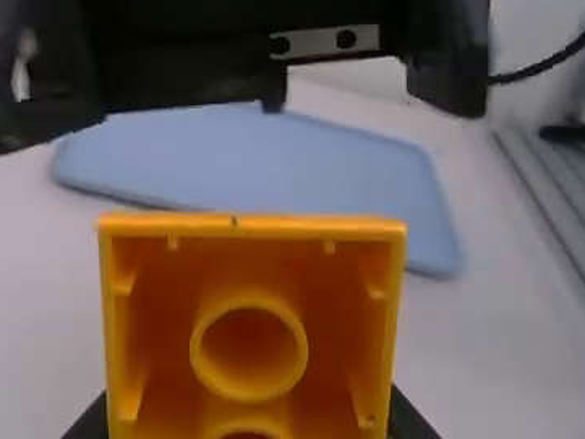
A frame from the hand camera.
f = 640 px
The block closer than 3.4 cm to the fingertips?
yes
